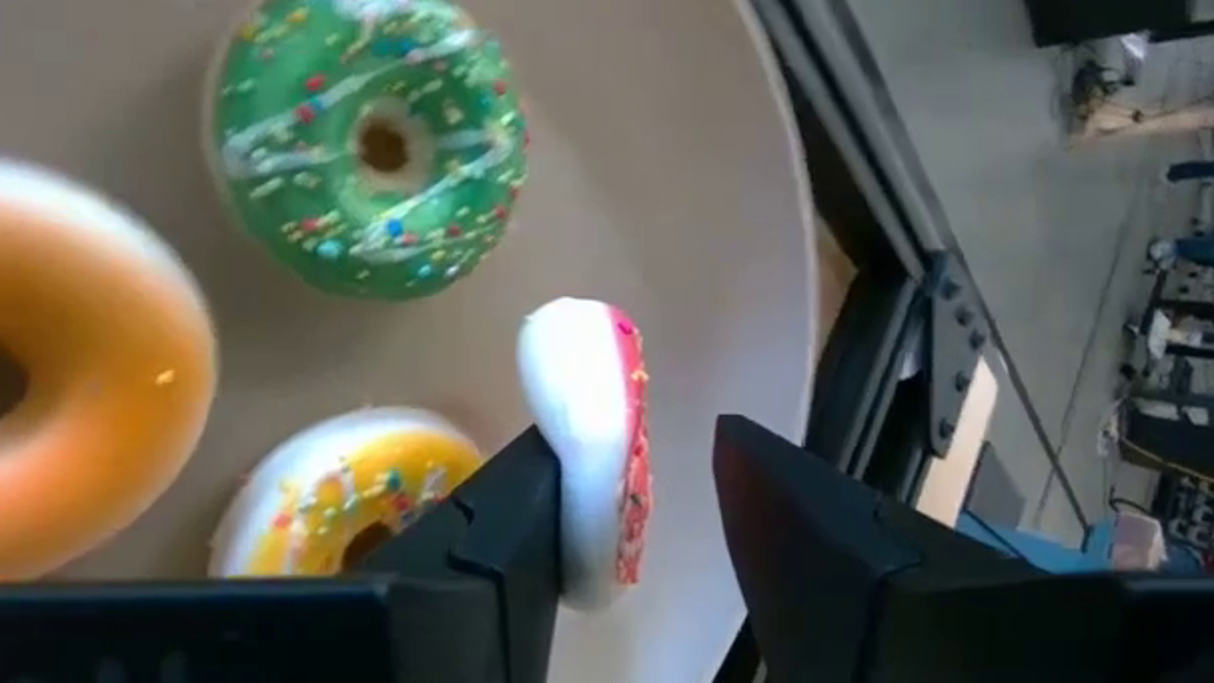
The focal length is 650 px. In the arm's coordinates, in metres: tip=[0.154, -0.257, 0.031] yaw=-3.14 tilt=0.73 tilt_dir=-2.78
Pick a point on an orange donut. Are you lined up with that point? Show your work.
Orange donut: pixel (69, 289)
Spot straight below the gripper: (511, 396)
Gap right in the image ≈ -0.075 m
Gap up in the image ≈ 0.027 m
Image right, in the arm's axes = (cos(yaw), sin(yaw)) = (cos(-3.14), sin(-3.14)) = (-1.000, -0.002)
Image up, in the arm's axes = (-sin(yaw), cos(yaw)) = (0.002, -1.000)
Move = gap right · image right + gap up · image up = -0.075 · (-1.000, -0.002) + 0.027 · (0.002, -1.000) = (0.075, -0.027) m
Goal = tip + move = (0.154, -0.257) + (0.075, -0.027) = (0.229, -0.284) m
Distance to move = √(0.075² + (-0.027)²) = 0.080 m
Lined up (within 0.02 m)? 0.080 ≥ 0.02, so no
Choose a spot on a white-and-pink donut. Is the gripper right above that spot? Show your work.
White-and-pink donut: pixel (581, 365)
Spot straight below the gripper: (511, 396)
Gap right in the image ≈ -0.021 m (measured parallel to the ground, though from here the point appears right of the landing spot)
Gap up in the image ≈ 0.016 m
Image right, in the arm's axes = (cos(yaw), sin(yaw)) = (cos(-3.14), sin(-3.14)) = (-1.000, -0.002)
Image up, in the arm's axes = (-sin(yaw), cos(yaw)) = (0.002, -1.000)
Move = gap right · image right + gap up · image up = -0.021 · (-1.000, -0.002) + 0.016 · (0.002, -1.000) = (0.021, -0.016) m
Goal = tip + move = (0.154, -0.257) + (0.021, -0.016) = (0.175, -0.273) m
Distance to move = √(0.021² + (-0.016)²) = 0.026 m
Lined up (within 0.02 m)? 0.026 ≥ 0.02, so no
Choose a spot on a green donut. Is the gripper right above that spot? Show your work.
Green donut: pixel (367, 137)
Spot straight below the gripper: (511, 396)
Gap right in the image ≈ -0.034 m
Gap up in the image ≈ 0.050 m
Image right, in the arm's axes = (cos(yaw), sin(yaw)) = (cos(-3.14), sin(-3.14)) = (-1.000, -0.002)
Image up, in the arm's axes = (-sin(yaw), cos(yaw)) = (0.002, -1.000)
Move = gap right · image right + gap up · image up = -0.034 · (-1.000, -0.002) + 0.050 · (0.002, -1.000) = (0.034, -0.050) m
Goal = tip + move = (0.154, -0.257) + (0.034, -0.050) = (0.188, -0.307) m
Distance to move = √(0.034² + (-0.050)²) = 0.060 m
Lined up (within 0.02 m)? 0.060 ≥ 0.02, so no
